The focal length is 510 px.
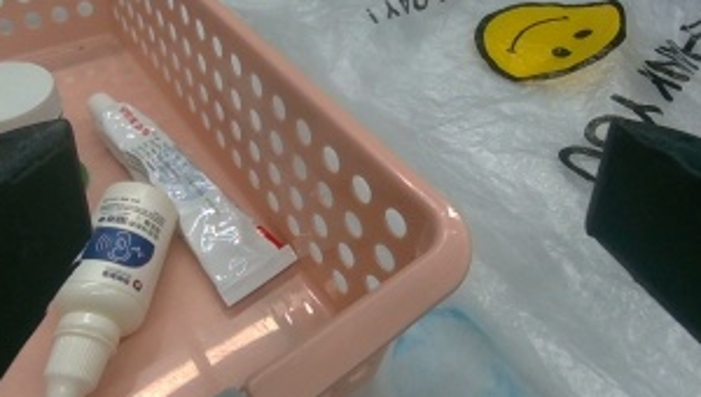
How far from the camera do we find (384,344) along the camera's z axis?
0.105 meters

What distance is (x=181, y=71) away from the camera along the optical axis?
0.232 metres

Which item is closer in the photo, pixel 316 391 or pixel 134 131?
pixel 316 391

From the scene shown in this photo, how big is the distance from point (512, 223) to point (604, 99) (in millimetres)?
126

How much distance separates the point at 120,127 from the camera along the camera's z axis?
0.225 metres

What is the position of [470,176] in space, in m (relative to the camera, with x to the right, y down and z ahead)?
(0.060, -0.012, 0.258)

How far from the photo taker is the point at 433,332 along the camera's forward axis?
199 millimetres

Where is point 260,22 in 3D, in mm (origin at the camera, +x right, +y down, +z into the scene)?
(-62, -121, 335)

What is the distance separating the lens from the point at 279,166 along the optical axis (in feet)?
0.611

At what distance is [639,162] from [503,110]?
0.763 feet

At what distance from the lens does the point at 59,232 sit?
72 millimetres

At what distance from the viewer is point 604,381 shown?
0.195m

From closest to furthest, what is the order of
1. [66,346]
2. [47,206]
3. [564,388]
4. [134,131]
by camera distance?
[47,206] < [66,346] < [564,388] < [134,131]

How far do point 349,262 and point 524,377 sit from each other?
7.9 cm

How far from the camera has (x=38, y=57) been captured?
0.279 m

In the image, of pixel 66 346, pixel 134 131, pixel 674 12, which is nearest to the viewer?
pixel 66 346

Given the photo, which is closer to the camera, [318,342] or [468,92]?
[318,342]

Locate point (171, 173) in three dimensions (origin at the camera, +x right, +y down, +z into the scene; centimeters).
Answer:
(-7.7, -1.1, 21.3)

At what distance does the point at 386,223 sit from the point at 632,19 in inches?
13.53

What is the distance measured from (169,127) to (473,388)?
0.184 metres

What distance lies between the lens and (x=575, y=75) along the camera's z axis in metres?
0.323

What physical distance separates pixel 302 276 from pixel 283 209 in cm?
2.8

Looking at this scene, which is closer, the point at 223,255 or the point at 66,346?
the point at 66,346
